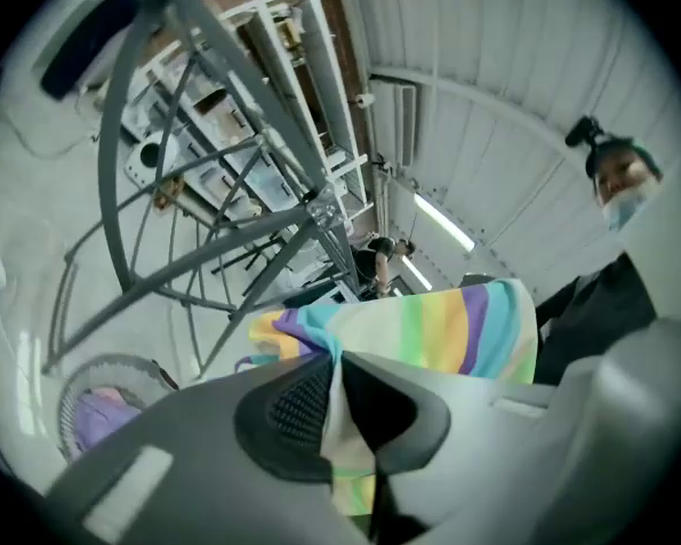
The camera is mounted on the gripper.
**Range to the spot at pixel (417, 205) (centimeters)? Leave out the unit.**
326.3

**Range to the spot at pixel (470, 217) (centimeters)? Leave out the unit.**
219.9

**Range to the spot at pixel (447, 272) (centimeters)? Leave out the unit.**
379.0

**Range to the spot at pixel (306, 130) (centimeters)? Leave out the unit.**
154.9

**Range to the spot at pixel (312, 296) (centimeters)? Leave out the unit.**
208.3

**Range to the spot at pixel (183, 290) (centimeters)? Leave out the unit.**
81.1

